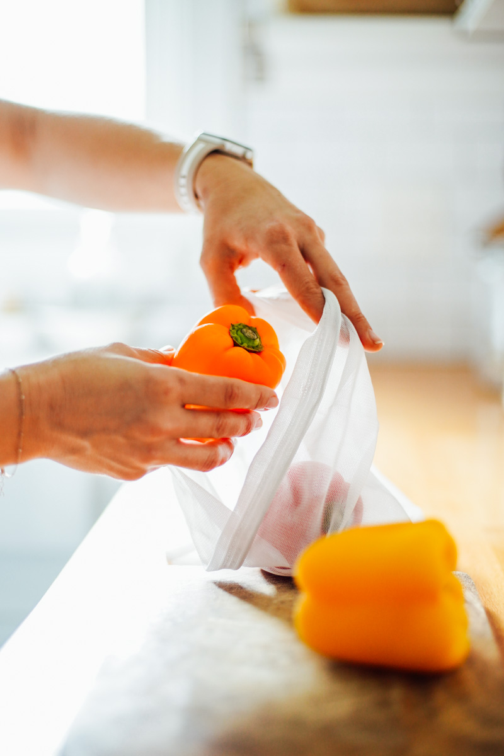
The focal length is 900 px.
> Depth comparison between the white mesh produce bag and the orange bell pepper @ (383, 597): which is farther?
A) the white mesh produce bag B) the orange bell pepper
A
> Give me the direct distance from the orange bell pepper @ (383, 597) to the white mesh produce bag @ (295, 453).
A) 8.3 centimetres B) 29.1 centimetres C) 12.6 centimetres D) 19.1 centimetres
C
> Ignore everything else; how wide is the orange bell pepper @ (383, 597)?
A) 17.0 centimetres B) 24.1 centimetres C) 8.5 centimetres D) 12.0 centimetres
C
